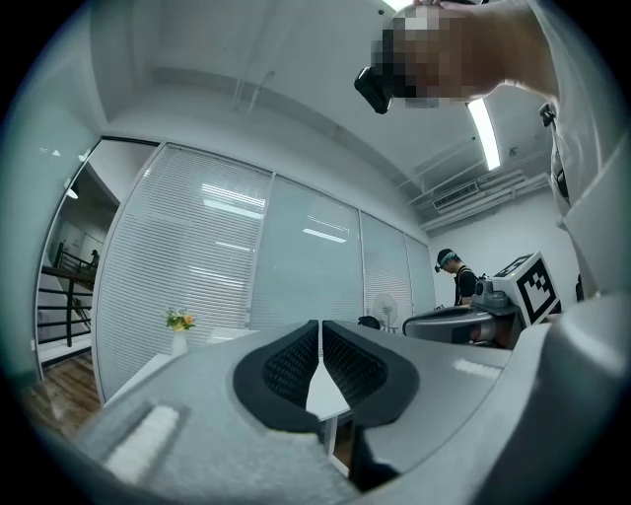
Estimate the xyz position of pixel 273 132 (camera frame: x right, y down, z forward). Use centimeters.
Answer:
(-51.6, -139.7, 145.9)

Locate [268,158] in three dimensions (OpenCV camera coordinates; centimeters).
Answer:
(-49.1, -93.5, 133.2)

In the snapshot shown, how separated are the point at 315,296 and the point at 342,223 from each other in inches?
32.75

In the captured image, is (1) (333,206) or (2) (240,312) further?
(1) (333,206)

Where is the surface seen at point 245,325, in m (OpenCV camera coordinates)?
(-0.469, 0.501, 0.867)

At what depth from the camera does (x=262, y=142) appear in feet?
4.412

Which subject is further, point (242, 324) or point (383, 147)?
point (383, 147)

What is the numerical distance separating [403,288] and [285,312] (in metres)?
1.647

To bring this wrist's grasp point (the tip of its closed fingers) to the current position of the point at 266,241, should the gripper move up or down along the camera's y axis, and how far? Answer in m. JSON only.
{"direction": "up", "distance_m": 0.124}

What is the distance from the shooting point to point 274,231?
1171 millimetres

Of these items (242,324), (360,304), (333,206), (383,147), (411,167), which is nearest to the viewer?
(242,324)

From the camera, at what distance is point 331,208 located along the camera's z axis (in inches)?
61.65

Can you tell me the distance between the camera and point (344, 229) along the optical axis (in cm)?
157.2

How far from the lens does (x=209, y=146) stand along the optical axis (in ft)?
3.402

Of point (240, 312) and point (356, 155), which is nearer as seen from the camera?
point (240, 312)

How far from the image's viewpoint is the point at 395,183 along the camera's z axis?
8.523 feet

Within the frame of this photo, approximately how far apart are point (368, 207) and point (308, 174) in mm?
918

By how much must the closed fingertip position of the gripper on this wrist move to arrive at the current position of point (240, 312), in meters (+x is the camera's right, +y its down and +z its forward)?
(-0.519, 0.358, 0.772)

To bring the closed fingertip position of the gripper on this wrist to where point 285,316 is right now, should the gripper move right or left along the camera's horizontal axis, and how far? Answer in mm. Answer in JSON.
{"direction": "left", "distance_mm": 238}

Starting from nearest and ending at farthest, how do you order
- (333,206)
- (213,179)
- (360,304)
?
(213,179) → (360,304) → (333,206)

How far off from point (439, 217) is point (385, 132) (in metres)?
1.931

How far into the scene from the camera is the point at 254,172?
1.238 metres

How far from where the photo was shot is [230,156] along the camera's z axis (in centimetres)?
110.2

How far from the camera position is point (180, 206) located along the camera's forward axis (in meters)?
0.850

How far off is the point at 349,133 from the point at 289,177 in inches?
53.89

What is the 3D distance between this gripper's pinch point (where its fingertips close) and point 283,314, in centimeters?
102.5

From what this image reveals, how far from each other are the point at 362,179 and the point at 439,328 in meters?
2.327
